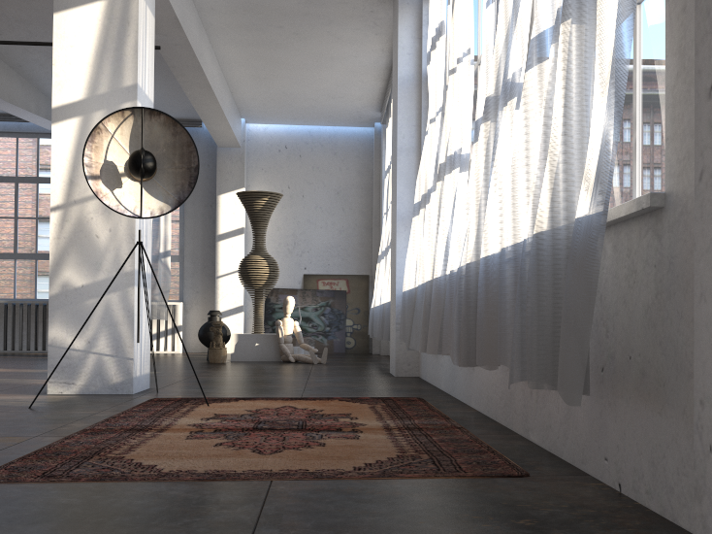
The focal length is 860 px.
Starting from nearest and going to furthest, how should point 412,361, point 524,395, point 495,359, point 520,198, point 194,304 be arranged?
point 520,198 < point 495,359 < point 524,395 < point 412,361 < point 194,304

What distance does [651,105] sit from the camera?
2.68 metres

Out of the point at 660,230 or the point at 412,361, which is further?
the point at 412,361

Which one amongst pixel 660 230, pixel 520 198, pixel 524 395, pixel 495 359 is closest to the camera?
pixel 660 230

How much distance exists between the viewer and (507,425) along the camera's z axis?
4.17m

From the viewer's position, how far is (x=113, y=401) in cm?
560

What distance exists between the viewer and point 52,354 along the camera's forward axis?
617 centimetres

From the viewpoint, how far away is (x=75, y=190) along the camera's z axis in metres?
6.26

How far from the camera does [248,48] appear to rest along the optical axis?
11064mm

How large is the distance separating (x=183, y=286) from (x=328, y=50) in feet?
19.1

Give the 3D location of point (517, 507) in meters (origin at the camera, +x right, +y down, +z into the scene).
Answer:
(0.45, 0.67, 2.33)

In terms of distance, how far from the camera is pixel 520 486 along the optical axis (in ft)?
8.63

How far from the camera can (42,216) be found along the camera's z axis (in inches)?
594

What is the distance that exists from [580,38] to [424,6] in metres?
6.07

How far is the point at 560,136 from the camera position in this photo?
269 cm

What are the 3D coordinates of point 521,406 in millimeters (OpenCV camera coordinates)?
(761, 640, 3887)

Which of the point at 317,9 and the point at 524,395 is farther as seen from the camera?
the point at 317,9

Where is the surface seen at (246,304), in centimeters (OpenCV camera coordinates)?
(-189, 66, 1512)

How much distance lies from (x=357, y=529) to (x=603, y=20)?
1588 mm

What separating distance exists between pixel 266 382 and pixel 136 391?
57.6 inches

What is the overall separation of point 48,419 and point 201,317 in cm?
1060

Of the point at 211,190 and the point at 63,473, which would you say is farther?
the point at 211,190

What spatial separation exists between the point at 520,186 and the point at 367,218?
39.7 ft
